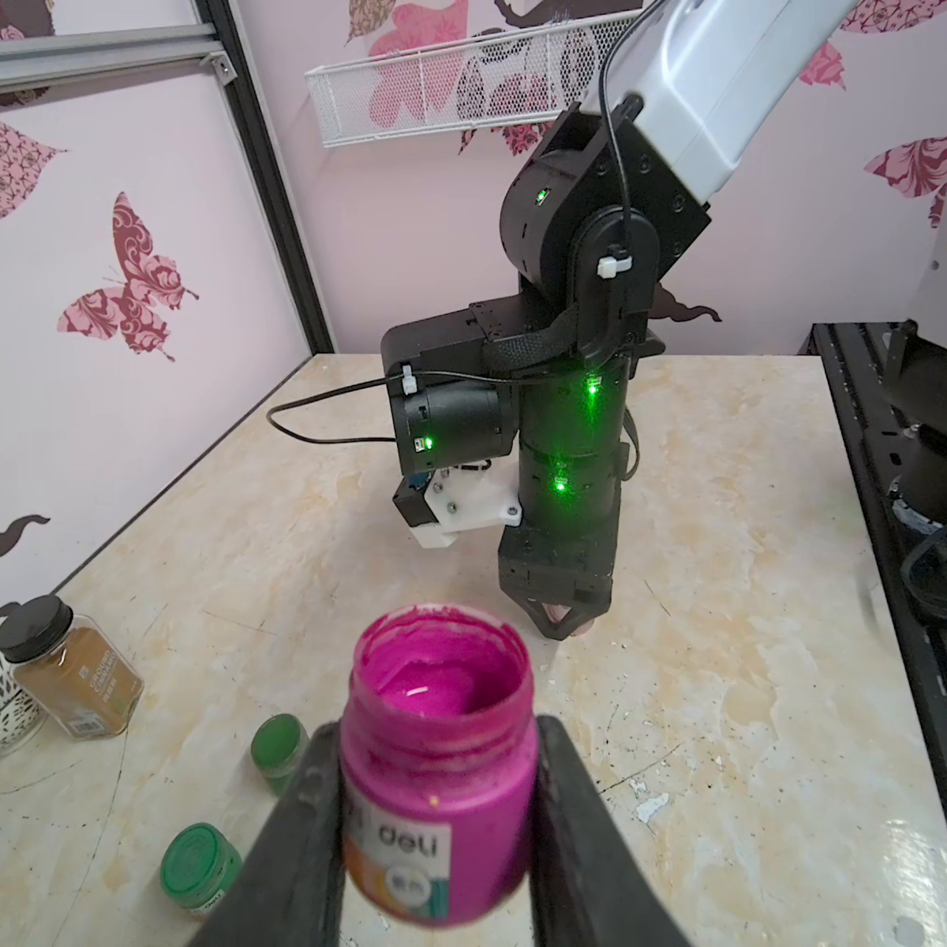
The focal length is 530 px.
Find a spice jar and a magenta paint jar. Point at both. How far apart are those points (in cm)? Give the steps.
Spice jar: pixel (77, 675), depth ≈ 36.4 cm
Magenta paint jar: pixel (435, 731), depth ≈ 7.1 cm
Difference across the image ≈ 26.5 cm
Depth difference = 36.4 - 7.1 = 29.3 cm
Distance = sqrt(difference across the image^2 + depth difference^2) = sqrt(26.5^2 + 29.3^2) = 39.5 cm
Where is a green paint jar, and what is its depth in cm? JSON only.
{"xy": [198, 870], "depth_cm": 28.2}
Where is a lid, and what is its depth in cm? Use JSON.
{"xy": [35, 626], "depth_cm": 35.1}
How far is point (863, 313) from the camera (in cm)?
64.2
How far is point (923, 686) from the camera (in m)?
0.31
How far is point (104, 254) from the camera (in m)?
0.61
